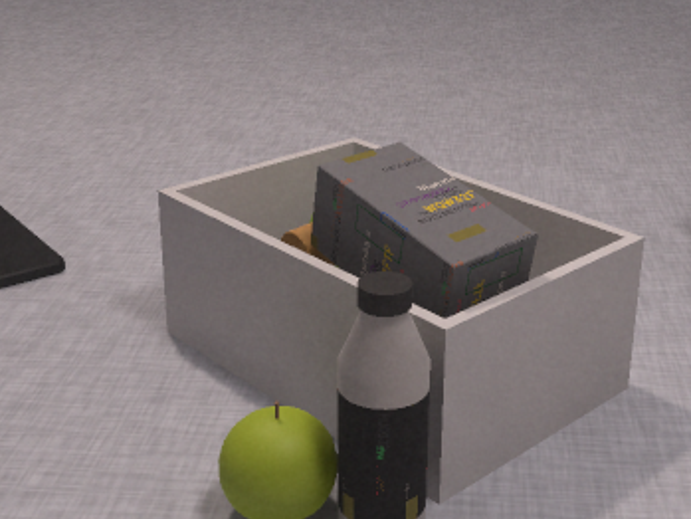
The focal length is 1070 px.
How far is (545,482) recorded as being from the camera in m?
0.68

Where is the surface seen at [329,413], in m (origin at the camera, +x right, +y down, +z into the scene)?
(-0.010, 0.102, 0.722)

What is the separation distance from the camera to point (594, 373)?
74.1 centimetres

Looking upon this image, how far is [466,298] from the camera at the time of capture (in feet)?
2.15

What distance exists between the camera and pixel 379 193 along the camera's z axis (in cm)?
69.2

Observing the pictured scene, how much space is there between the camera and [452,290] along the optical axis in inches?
25.21

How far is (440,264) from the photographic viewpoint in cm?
63.9

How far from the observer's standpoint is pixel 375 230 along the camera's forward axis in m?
0.68

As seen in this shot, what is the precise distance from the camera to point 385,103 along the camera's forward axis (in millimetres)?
1462

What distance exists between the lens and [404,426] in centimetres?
59.1
